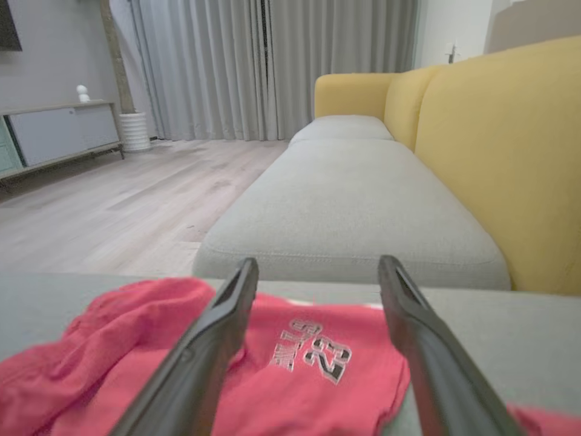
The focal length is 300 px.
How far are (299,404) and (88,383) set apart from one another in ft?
0.441

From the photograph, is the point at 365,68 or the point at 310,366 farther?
the point at 365,68

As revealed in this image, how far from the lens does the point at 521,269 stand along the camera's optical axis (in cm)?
46.3

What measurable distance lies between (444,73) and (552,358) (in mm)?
1170

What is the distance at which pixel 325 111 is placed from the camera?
2598 mm

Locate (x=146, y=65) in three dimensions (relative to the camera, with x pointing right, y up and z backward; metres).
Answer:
(-1.563, 1.665, -3.488)

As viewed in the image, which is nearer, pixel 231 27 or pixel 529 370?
pixel 529 370

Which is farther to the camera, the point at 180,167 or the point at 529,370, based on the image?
the point at 180,167

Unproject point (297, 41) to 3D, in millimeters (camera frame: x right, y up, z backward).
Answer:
(78, 1790, -3169)

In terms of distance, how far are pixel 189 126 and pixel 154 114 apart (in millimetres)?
425

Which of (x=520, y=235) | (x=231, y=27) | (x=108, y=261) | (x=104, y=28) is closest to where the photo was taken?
(x=520, y=235)

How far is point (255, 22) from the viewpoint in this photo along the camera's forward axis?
124.62 inches

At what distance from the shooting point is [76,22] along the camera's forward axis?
266.6cm

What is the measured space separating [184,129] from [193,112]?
237mm

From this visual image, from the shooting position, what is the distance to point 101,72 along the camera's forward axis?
9.577ft

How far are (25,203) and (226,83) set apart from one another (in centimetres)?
227.9

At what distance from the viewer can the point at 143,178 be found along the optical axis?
2.213 meters

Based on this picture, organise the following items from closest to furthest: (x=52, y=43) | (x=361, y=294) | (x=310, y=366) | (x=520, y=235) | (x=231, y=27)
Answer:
(x=310, y=366) < (x=361, y=294) < (x=520, y=235) < (x=52, y=43) < (x=231, y=27)

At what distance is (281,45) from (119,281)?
3375 millimetres

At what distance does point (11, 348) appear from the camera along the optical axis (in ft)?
0.874

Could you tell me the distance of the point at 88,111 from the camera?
2403mm

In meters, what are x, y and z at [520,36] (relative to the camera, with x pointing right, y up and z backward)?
(0.862, 0.684, -1.079)

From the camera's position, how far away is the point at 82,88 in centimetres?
259.5
